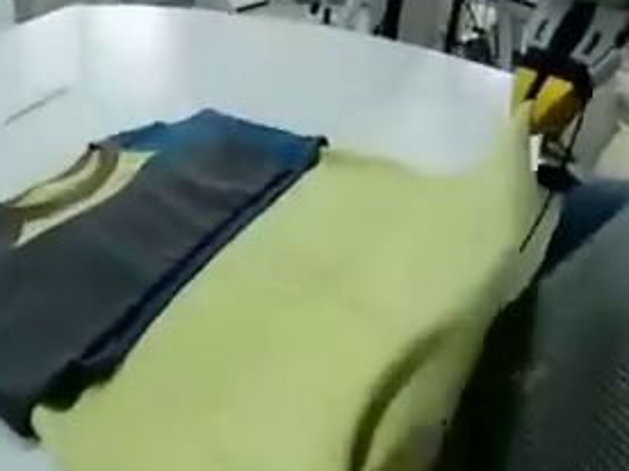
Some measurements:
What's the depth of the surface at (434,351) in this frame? 6.1 in
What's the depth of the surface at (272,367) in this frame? 9.5 in
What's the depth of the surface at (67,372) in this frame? 9.0 in
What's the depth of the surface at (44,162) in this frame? 16.3 in
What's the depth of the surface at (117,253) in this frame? 12.1 in
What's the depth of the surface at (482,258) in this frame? 7.6 in
